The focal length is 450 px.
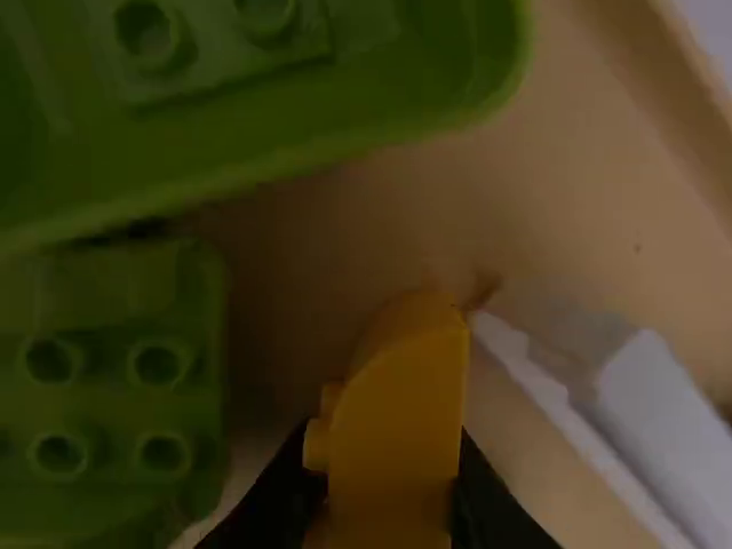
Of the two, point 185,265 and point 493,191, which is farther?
point 493,191

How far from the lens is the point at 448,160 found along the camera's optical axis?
0.095m

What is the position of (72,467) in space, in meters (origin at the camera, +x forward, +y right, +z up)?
(0.074, -0.051, -0.032)

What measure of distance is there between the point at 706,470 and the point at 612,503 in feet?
0.193

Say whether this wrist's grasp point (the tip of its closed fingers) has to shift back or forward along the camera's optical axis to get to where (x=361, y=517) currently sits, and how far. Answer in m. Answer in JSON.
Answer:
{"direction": "back", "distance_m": 0.026}

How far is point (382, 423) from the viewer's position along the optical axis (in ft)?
0.215

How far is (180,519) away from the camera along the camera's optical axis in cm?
8.1

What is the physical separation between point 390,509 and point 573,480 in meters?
0.073

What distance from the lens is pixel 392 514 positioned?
6.8 cm

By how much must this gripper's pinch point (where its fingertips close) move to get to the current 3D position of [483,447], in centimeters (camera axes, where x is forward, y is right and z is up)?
(1.7, 2.7, -0.8)

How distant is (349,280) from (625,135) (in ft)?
0.223

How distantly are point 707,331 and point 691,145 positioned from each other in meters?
0.047

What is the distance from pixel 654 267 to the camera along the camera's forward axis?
0.104 metres

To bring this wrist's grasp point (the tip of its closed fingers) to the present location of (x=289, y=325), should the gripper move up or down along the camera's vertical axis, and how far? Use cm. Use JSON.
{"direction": "up", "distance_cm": 2.4}

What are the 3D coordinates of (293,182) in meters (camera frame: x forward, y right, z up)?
(0.091, -0.017, 0.020)

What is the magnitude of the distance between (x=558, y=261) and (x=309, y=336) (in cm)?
5.9

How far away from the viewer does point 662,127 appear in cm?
9.5

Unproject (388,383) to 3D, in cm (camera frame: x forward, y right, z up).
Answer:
(6.5, 0.2, -1.5)

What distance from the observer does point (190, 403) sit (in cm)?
7.6

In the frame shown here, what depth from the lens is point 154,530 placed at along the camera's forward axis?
0.077m

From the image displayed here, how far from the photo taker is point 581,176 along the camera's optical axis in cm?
9.8

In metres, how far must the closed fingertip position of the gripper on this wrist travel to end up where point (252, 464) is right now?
0.033

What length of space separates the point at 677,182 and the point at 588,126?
2.5 centimetres

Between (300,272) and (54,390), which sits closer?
(54,390)

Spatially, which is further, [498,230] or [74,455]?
[498,230]
